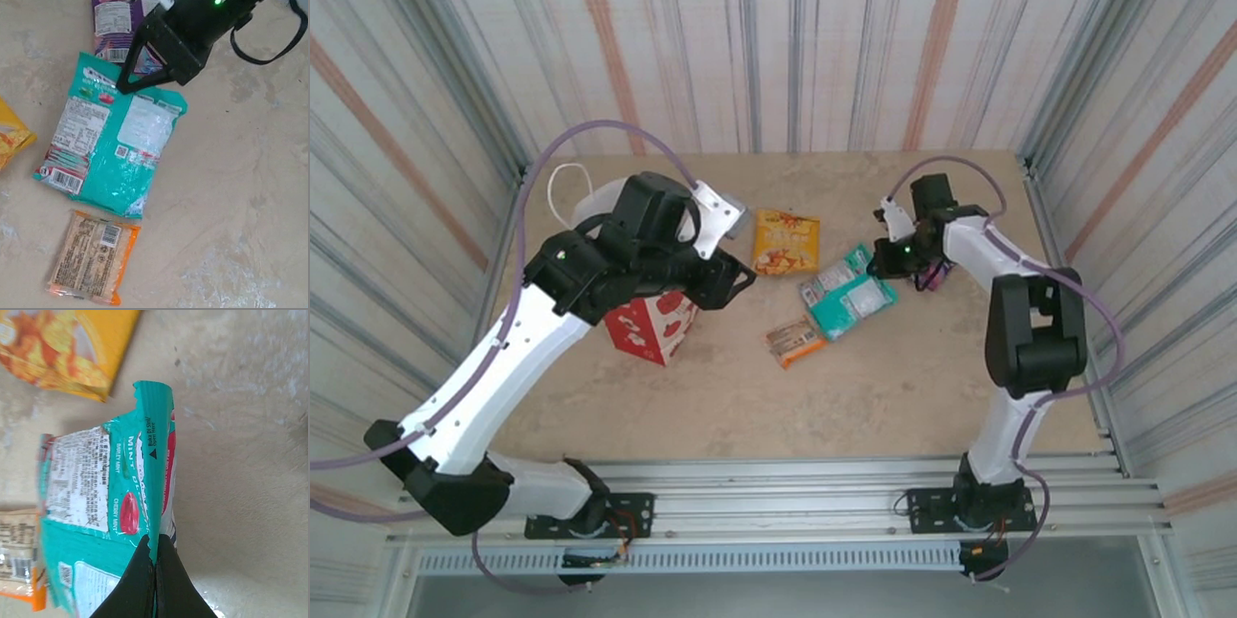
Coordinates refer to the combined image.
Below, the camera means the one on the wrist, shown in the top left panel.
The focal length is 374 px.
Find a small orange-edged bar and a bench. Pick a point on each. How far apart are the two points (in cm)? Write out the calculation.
Small orange-edged bar: at (92, 255), depth ~ 40.4 cm
Bench: at (267, 215), depth ~ 46.7 cm
Offset across the image ~ 22.1 cm
Depth offset = 46.7 - 40.4 = 6.3 cm
Distance = sqrt(offset across the image**2 + depth offset**2) = sqrt(22.1**2 + 6.3**2) = 23.0 cm
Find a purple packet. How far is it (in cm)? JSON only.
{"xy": [114, 13], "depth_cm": 51.0}
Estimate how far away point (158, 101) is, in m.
0.41
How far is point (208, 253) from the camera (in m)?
0.44
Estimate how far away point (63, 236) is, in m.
0.42
